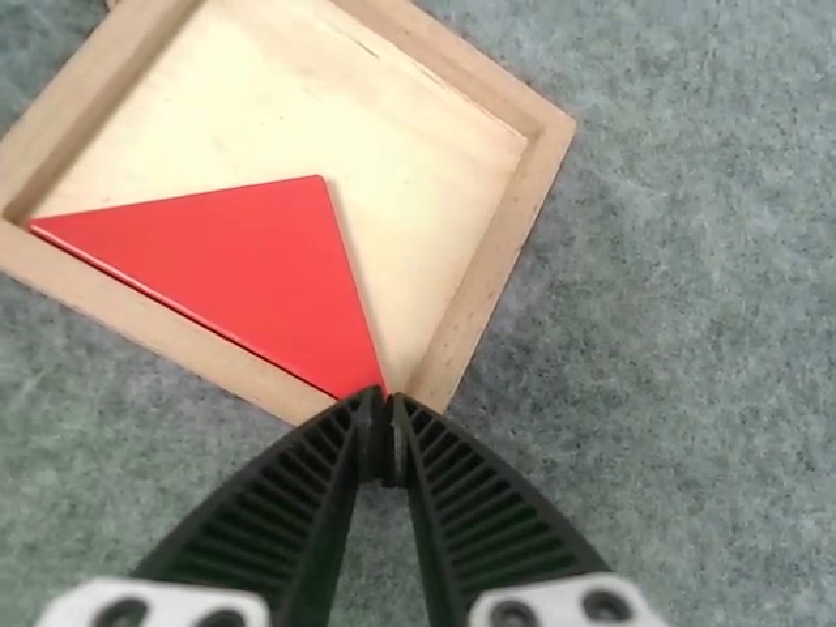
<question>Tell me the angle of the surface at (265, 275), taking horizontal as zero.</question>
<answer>2°</answer>
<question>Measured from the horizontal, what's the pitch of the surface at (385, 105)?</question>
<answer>0°</answer>
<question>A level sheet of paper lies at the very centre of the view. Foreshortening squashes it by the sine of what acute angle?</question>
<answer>70°</answer>
